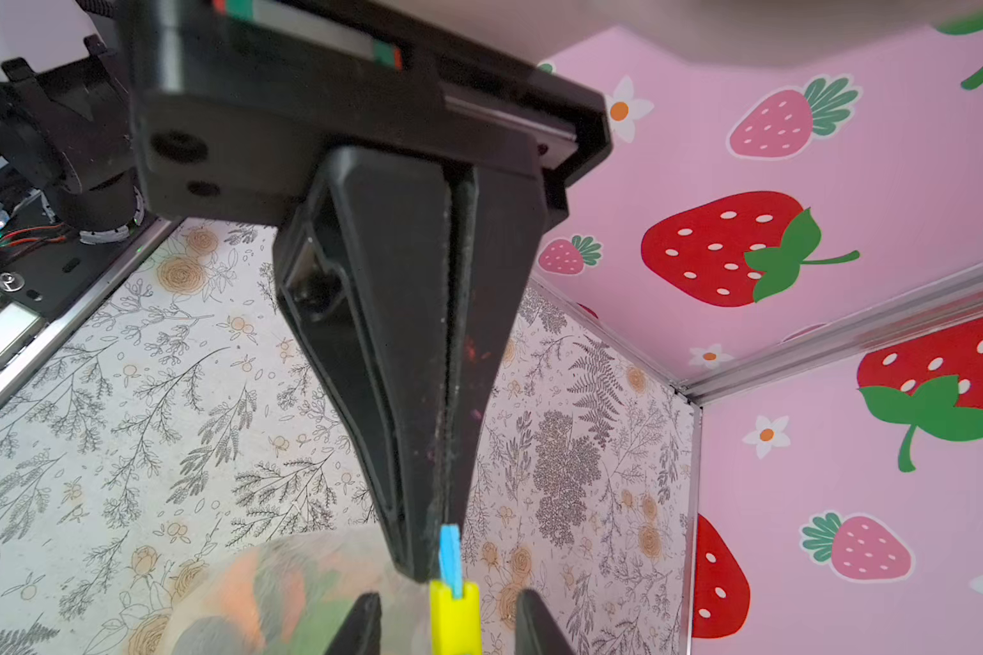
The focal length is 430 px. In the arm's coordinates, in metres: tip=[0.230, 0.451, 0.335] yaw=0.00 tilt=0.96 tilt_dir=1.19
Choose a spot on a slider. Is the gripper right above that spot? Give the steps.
Slider: at (455, 623)
Spot straight below the gripper: (444, 618)
Gap right in the picture ~ -0.003 m
Gap up in the picture ~ 0.000 m
Picture right, in the arm's axes = (cos(yaw), sin(yaw)) = (cos(0.00), sin(0.00)) = (1.000, 0.000)
Picture up, in the arm's axes = (-sin(yaw), cos(yaw)) = (0.000, 1.000)
Move = gap right * picture right + gap up * picture up = -0.003 * (1.000, 0.000) + 0.000 * (0.000, 1.000) = (-0.003, 0.000) m
Goal = tip + move = (0.230, 0.451) + (-0.003, 0.000) = (0.227, 0.451) m
Length of the move = sqrt((-0.003)**2 + 0.000**2) = 0.003 m
Lined up (within 0.02 m)? 0.003 < 0.02, so yes
